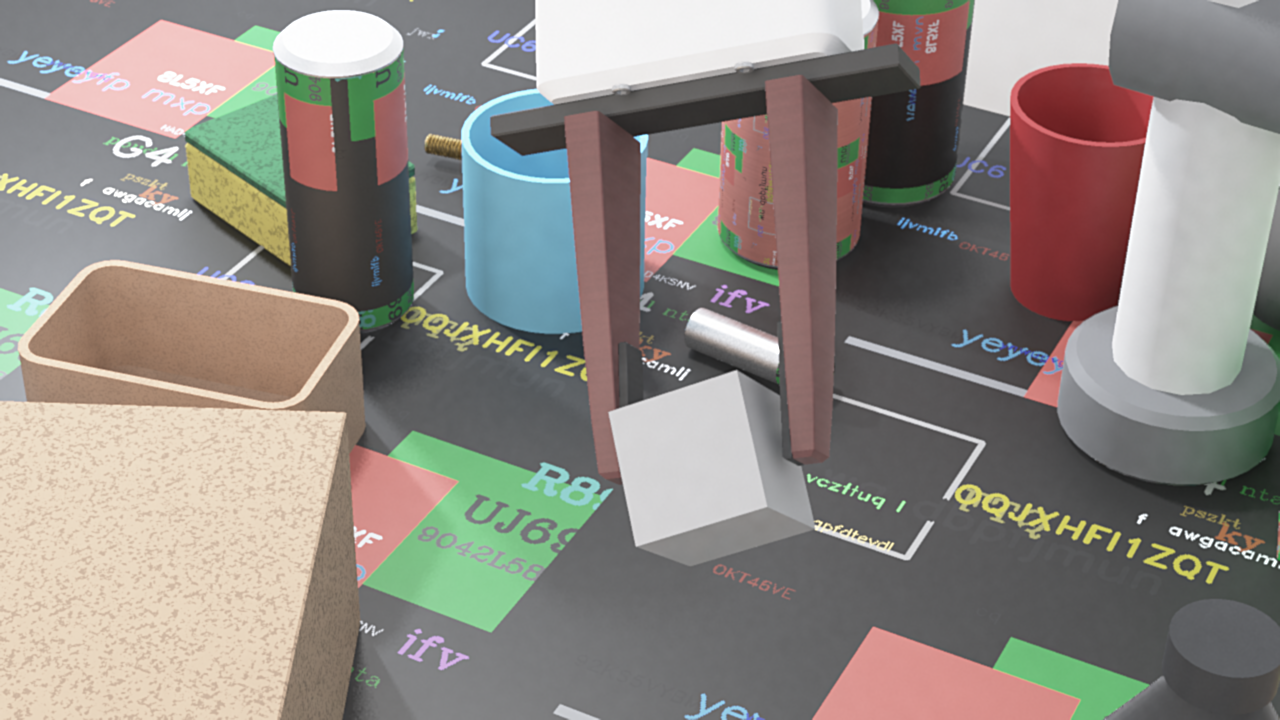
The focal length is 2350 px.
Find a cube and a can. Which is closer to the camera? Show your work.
Cube: pixel (709, 471), depth ~ 56.9 cm
Can: pixel (346, 163), depth ~ 97.1 cm
Depths: 56.9 < 97.1
Answer: cube
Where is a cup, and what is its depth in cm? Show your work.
Location: (1073, 187)
Opposite edges: (1045, 315), (1087, 63)
Span in pixels = sqrt((1087 - 1045)**2 + (315 - 63)**2) = 255 px
Actual span ~ 11.2 cm
Distance = focal length * actual span / span in pixels = 2350 * 11.2 / 255 = 103.2 cm
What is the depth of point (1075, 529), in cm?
92.8
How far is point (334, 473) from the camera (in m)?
0.794
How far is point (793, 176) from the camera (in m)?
0.583
